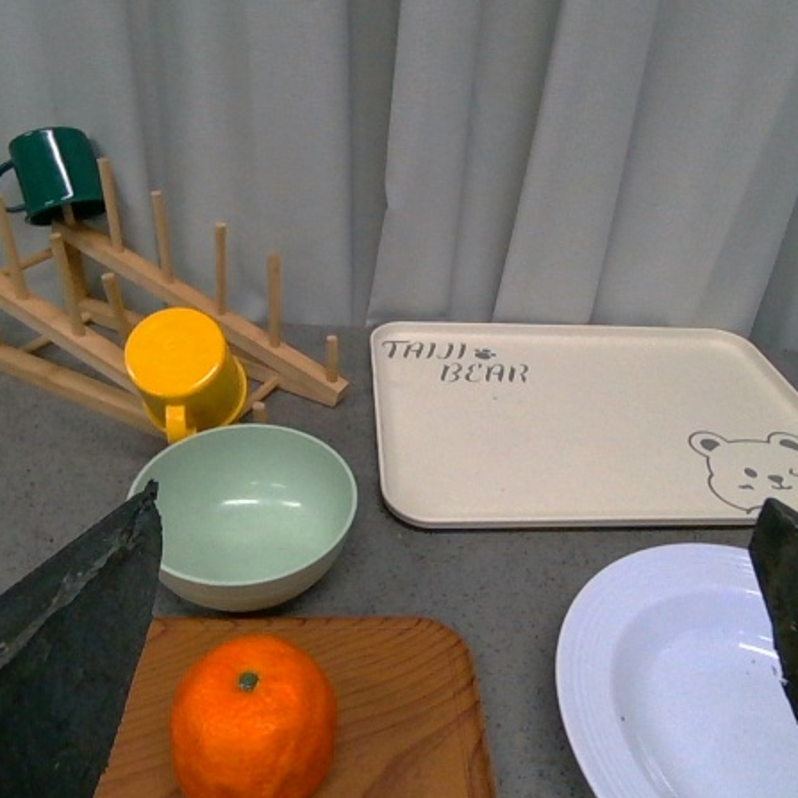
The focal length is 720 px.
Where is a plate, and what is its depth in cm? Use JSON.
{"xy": [675, 707], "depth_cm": 38.6}
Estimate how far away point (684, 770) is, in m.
0.36
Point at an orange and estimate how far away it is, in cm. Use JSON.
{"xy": [254, 704], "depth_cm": 29.6}
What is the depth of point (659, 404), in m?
0.65
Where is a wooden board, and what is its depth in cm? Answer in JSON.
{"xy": [409, 736], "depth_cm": 36.0}
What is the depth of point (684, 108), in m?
0.61
